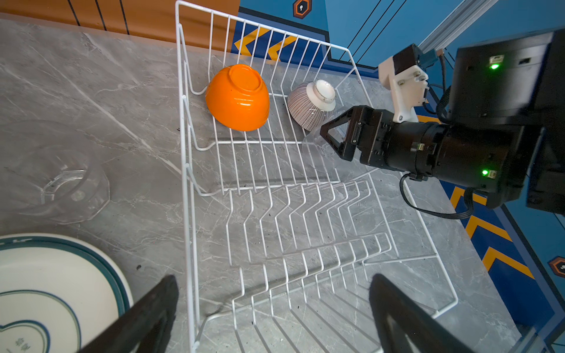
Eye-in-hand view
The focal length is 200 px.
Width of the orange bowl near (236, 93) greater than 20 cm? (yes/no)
No
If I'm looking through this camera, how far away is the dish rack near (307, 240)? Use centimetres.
34.0 cm
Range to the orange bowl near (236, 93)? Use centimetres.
31.0 cm
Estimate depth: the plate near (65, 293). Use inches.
7.6 in
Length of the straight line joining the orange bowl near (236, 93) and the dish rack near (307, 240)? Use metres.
0.255 m
